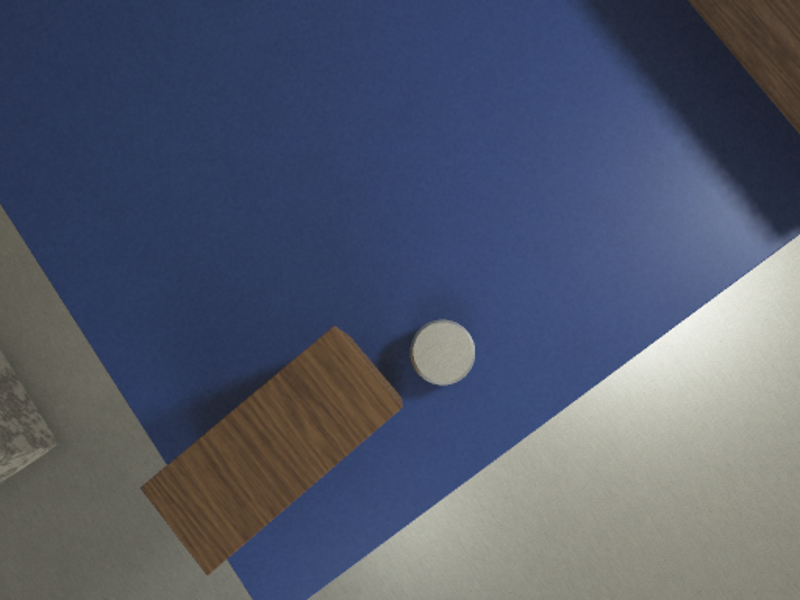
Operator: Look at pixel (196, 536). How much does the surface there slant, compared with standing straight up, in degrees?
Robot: 90
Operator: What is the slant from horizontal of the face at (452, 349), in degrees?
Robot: 0
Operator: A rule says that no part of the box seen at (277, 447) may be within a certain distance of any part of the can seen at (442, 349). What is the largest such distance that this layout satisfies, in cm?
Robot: 4
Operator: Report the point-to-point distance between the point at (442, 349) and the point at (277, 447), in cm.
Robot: 26
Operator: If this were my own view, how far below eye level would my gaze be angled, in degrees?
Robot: 83
